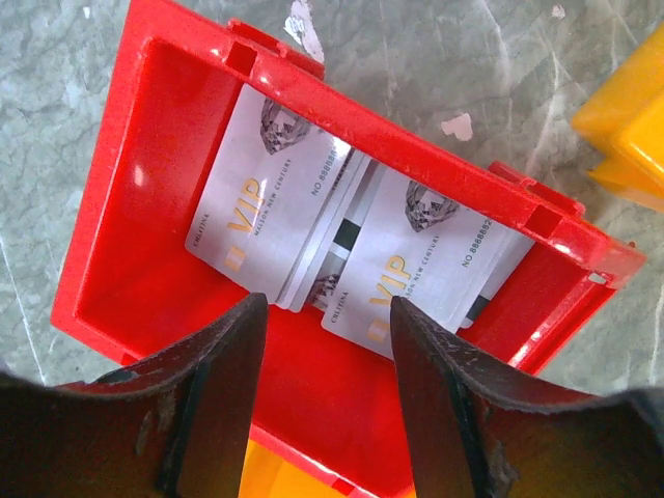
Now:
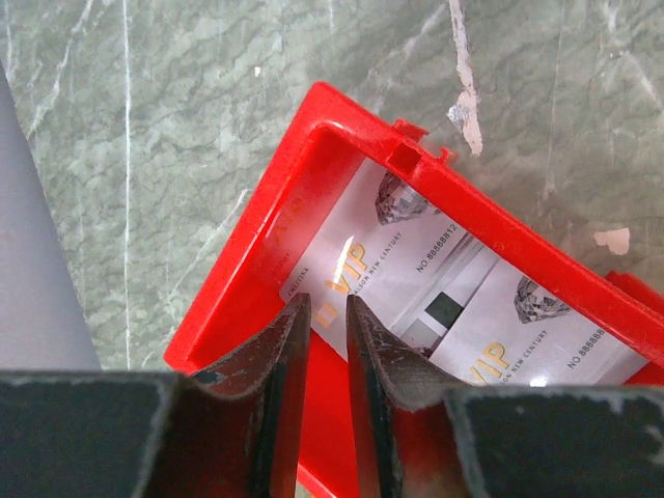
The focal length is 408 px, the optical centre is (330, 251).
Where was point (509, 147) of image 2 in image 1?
[349, 52]
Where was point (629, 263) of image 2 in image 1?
[475, 146]
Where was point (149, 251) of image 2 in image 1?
[25, 230]
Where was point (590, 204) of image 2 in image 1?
[432, 96]
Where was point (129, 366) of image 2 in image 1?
[35, 357]
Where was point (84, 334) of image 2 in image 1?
out of view
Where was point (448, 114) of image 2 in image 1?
[285, 28]
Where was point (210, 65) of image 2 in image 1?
[34, 13]
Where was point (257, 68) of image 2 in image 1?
[86, 9]
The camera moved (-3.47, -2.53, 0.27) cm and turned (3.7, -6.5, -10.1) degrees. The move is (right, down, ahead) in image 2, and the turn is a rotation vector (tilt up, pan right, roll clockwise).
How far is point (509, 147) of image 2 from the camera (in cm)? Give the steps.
Match in image 1: (349, 52)
Lens distortion: small
Corrected for the turn = (349, 52) rotated by (-3.7, 6.5, 10.1) degrees = (427, 91)
Parallax in x = 427 − 509 = -82 px
Pixels from centre = 427 − 330 = 97 px
Depth = (focal length × move right − pixels from centre × move ahead) ÷ parallax = (408 × (-3.47) − 97 × 0.27) ÷ (-82) = (-1415.76 − 26.19) ÷ (-82) = -1441.95 ÷ (-82) = 17.6 cm
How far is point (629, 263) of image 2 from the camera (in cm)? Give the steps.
Match in image 1: (475, 146)
Lens distortion: small
Corrected for the turn = (475, 146) rotated by (-3.7, 6.5, 10.1) degrees = (542, 201)
Parallax in x = 542 − 629 = -87 px
Pixels from centre = 542 − 330 = 212 px
Depth = (focal length × move right − pixels from centre × move ahead) ÷ parallax = (408 × (-3.47) − 212 × 0.27) ÷ (-87) = (-1415.76 − 57.24) ÷ (-87) = -1473 ÷ (-87) = 16.9 cm
